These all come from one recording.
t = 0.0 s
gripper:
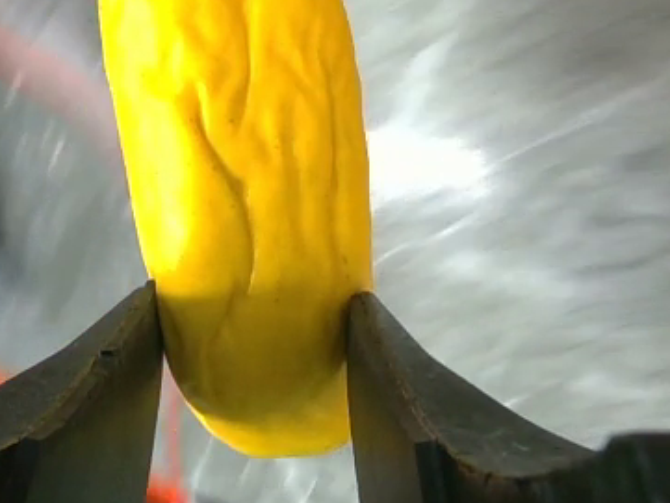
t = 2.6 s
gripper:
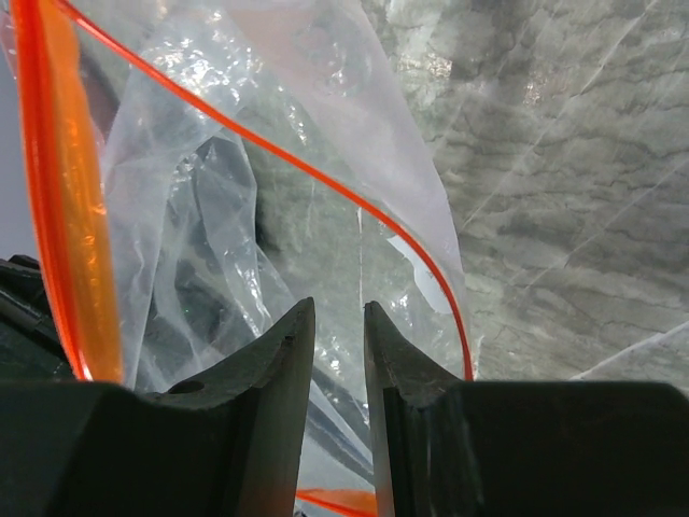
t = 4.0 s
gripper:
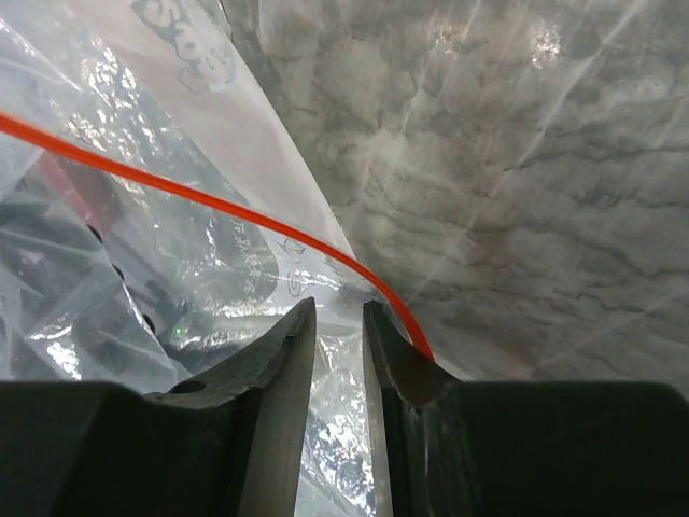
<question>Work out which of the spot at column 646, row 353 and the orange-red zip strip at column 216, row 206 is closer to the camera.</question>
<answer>the spot at column 646, row 353</answer>
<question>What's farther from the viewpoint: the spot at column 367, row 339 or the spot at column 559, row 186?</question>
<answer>the spot at column 367, row 339</answer>
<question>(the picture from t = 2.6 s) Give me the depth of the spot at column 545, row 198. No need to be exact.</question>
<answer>about 15 centimetres</answer>
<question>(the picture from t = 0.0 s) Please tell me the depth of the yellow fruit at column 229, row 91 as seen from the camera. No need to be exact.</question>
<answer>about 12 centimetres</answer>
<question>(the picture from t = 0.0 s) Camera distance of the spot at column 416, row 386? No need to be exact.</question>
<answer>about 10 centimetres</answer>
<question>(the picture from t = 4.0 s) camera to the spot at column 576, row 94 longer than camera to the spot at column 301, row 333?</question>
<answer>no</answer>
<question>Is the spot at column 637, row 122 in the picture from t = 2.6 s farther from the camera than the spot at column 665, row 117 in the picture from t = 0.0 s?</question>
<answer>no</answer>
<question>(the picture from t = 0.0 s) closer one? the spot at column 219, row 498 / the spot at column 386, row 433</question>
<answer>the spot at column 386, row 433</answer>
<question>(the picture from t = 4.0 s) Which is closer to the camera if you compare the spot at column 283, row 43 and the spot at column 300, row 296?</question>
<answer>the spot at column 283, row 43</answer>
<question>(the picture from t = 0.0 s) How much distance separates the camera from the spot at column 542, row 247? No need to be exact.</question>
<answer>about 29 centimetres</answer>
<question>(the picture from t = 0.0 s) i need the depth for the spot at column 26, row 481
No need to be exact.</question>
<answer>about 7 centimetres</answer>
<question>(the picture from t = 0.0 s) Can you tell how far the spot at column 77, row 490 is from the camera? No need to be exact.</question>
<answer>about 8 centimetres</answer>
